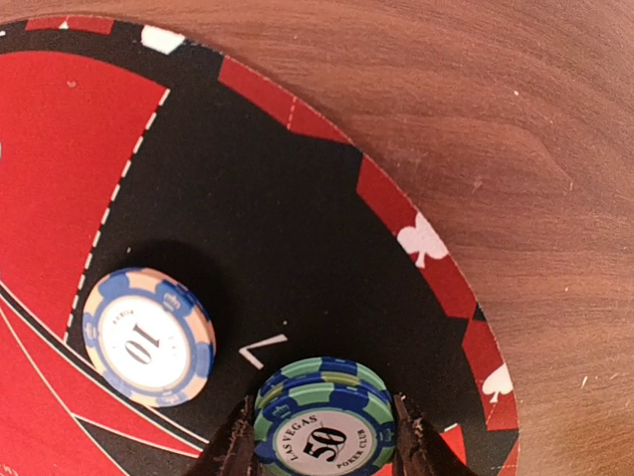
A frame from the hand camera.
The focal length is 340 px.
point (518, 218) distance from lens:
9.4 cm
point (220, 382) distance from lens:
9.2 cm
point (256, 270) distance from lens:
8.9 cm
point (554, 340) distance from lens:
10.0 cm
